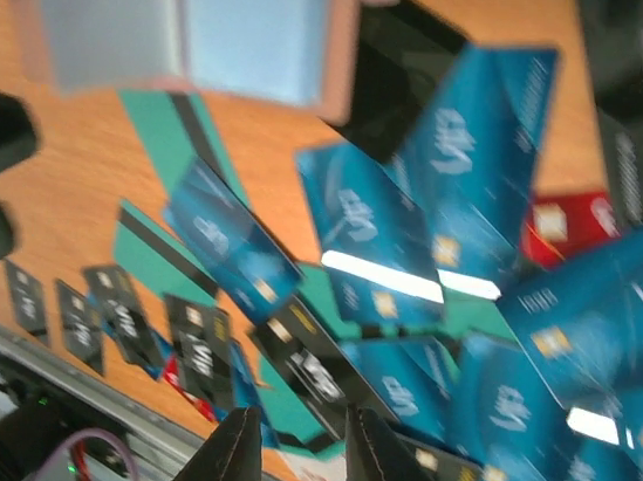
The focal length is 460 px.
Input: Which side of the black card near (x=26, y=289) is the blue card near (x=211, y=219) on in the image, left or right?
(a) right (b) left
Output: a
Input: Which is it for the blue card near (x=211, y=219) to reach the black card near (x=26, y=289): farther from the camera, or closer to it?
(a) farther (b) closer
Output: a
